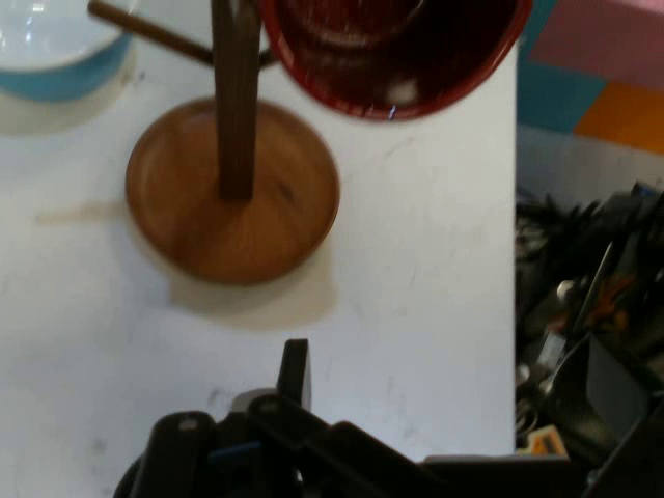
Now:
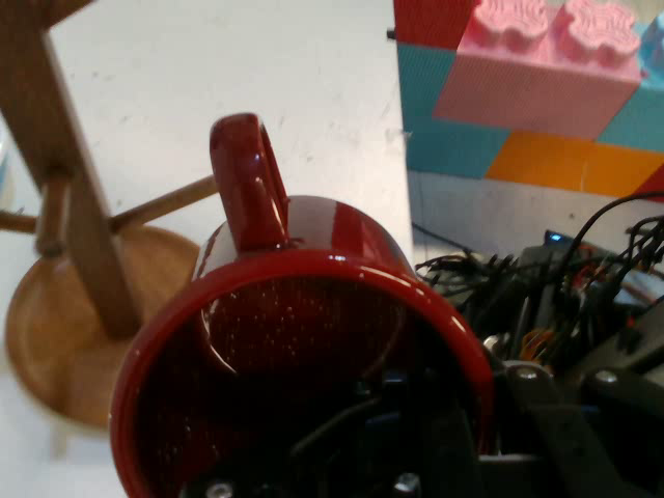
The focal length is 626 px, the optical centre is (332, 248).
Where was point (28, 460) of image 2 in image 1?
[140, 298]
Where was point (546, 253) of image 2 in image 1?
[635, 202]
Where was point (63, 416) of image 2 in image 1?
[176, 262]
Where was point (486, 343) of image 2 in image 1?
[560, 287]
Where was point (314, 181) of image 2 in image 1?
hidden
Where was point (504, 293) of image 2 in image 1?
[586, 238]
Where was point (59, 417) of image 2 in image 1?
[171, 264]
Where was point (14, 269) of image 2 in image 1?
[134, 130]
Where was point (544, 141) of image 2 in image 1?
[641, 98]
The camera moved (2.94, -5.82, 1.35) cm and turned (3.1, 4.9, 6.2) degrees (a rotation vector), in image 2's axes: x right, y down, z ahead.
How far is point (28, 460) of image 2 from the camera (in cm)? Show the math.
Match in image 1: (140, 298)
Lens distortion: small
Without the rotation = (140, 298) rotated by (-3.1, -4.9, -6.2) degrees = (87, 359)
Parallax in y = 359 - 460 = -101 px
Pixels from centre = 359 - 248 = 111 px
Depth = (focal length * move down - pixels from centre * move ahead) / parallax = (626 * (-5.82) - 111 * 1.35) / (-101) = (-3643.32 - 149.85) / (-101) = -3793.17 / (-101) = 37.6 cm
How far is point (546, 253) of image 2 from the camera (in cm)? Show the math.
Match in image 1: (635, 202)
Lens distortion: small
Without the rotation = (635, 202) rotated by (-3.1, -4.9, -6.2) degrees = (566, 209)
Parallax in y = 209 - 253 = -44 px
Pixels from centre = 209 - 248 = -39 px
Depth = (focal length * move down - pixels from centre * move ahead) / parallax = (626 * (-5.82) - (-39) * 1.35) / (-44) = (-3643.32 - (-52.65)) / (-44) = -3590.67 / (-44) = 81.6 cm
